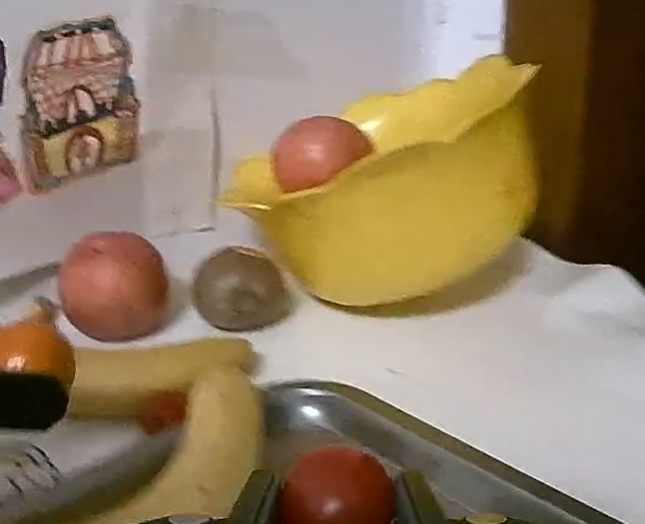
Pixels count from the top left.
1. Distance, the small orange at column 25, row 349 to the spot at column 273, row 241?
0.241 m
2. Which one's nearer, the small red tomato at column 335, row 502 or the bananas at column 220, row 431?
the small red tomato
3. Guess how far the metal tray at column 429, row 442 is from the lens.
0.320 m
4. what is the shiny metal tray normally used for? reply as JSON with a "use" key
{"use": "holding, serving or carrying food and other items"}
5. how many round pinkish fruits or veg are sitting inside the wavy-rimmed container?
There is one.
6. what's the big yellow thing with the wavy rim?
a yellow bowl
